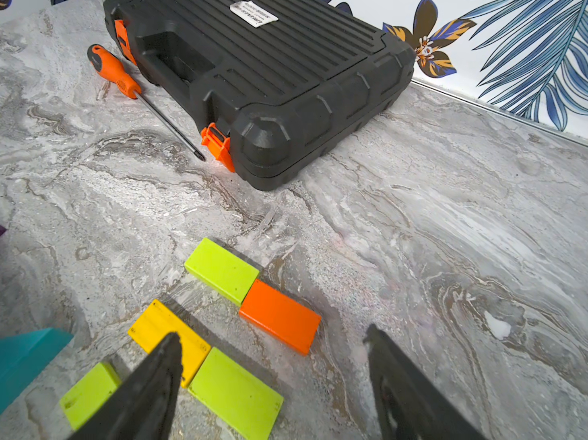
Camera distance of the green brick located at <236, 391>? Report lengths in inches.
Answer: 7 in
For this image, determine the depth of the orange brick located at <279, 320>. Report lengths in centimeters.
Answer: 21 cm
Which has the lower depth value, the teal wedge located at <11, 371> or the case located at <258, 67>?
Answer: the teal wedge
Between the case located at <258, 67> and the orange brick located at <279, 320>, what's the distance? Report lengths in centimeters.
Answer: 25 cm
